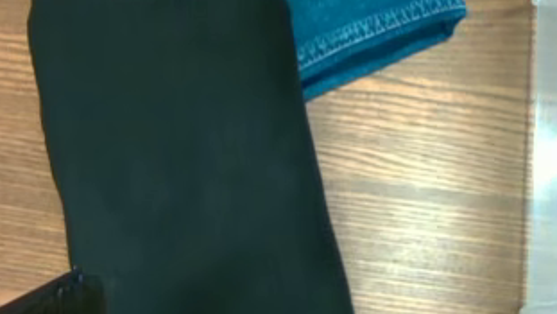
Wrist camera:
The surface at x=307, y=286 is how far from the camera? No need to be exact. Don't use digits.

thirty-two centimetres

I'd like to know the distance between the black folded cloth near x=194, y=189 and the surface at x=210, y=201. No need to be exact. Don't use digits.

one centimetre

